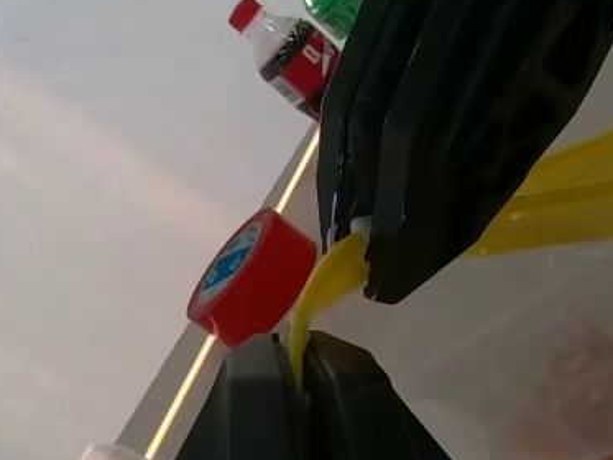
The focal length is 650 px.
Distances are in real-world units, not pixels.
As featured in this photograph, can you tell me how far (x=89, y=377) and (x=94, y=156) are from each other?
0.957 ft

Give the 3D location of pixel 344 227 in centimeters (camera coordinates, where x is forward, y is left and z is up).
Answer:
(10.2, -0.6, 0.0)

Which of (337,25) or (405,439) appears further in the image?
(337,25)

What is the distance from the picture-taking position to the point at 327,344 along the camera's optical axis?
83 mm

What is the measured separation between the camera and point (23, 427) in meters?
0.776

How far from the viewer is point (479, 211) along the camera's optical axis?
0.097 meters

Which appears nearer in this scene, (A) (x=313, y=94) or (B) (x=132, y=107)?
(A) (x=313, y=94)

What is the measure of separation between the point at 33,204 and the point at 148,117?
19.6 centimetres

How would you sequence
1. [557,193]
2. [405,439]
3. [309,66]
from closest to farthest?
[405,439] < [557,193] < [309,66]

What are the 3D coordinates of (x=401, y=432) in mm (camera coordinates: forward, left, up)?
(68, -10, -21)

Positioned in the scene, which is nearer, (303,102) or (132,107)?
(303,102)

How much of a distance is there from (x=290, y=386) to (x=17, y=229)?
2.662ft

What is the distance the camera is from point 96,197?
2.780 feet

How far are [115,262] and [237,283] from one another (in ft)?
1.403

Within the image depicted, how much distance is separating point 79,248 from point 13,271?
0.089 metres

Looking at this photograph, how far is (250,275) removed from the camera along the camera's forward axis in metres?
0.480

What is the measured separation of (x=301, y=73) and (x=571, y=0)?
1.719 ft

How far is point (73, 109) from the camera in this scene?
2.761ft

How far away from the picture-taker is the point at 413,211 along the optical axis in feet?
0.303

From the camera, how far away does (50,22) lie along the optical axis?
0.833 metres

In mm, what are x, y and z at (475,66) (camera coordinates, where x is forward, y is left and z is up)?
(85, -20, 20)

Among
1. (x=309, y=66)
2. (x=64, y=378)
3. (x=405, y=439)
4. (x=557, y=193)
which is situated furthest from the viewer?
(x=64, y=378)

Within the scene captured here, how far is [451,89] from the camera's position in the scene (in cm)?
8.5
